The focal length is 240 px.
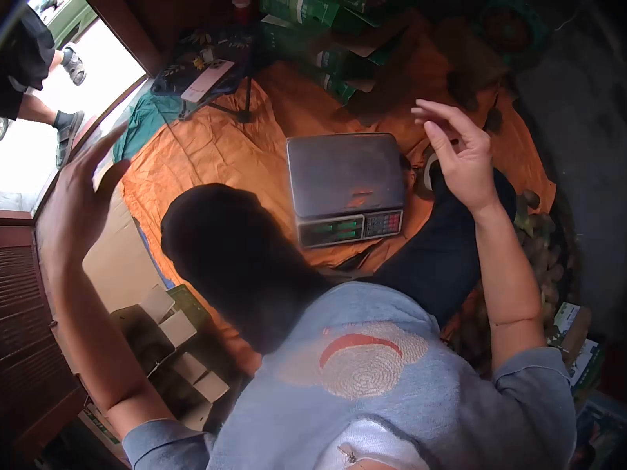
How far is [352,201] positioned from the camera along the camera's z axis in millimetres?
655

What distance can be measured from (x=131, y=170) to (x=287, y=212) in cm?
59.8

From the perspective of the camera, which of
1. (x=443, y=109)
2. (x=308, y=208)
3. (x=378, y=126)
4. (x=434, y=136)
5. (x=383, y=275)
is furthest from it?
(x=378, y=126)

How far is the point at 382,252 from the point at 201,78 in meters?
0.766

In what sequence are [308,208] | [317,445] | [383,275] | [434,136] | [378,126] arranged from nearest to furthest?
[317,445] < [434,136] < [383,275] < [308,208] < [378,126]

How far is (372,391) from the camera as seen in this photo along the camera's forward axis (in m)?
0.188

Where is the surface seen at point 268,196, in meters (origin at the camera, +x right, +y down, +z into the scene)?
(-0.139, -0.118, 0.725)

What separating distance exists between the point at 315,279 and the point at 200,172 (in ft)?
1.685

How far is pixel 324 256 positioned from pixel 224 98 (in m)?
0.634

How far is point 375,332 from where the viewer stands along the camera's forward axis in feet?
0.864

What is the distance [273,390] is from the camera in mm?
212

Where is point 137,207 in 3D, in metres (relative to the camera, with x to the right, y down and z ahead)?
(-0.605, -0.094, 0.667)

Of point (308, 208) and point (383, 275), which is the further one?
point (308, 208)

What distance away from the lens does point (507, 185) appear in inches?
13.08

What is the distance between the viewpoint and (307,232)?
677 millimetres

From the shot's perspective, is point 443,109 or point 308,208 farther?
point 308,208

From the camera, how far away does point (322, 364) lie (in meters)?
0.235

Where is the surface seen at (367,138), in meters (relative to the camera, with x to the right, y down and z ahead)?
(0.158, -0.282, 0.657)

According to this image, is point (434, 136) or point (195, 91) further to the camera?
point (195, 91)

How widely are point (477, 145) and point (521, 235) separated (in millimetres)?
886

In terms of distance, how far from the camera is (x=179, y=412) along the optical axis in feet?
1.840

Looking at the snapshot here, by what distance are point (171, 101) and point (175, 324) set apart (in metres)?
0.754

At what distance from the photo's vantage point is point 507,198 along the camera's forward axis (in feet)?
1.096
